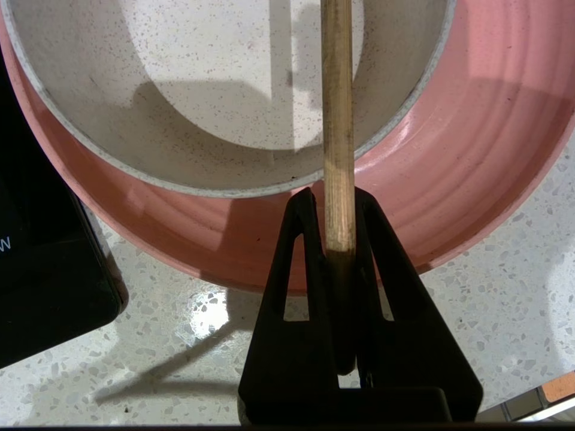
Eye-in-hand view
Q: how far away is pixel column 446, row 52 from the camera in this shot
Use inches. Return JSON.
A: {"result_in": 6.1}
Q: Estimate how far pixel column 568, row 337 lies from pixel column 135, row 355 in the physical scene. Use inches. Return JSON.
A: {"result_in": 7.3}
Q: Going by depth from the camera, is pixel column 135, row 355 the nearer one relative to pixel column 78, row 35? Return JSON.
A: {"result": false}
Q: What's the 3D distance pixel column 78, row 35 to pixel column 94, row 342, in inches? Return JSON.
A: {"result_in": 4.7}
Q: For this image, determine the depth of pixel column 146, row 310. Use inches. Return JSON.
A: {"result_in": 6.4}
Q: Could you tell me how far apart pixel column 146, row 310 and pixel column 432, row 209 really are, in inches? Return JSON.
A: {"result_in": 4.8}
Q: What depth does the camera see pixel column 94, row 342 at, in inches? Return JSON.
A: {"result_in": 6.4}
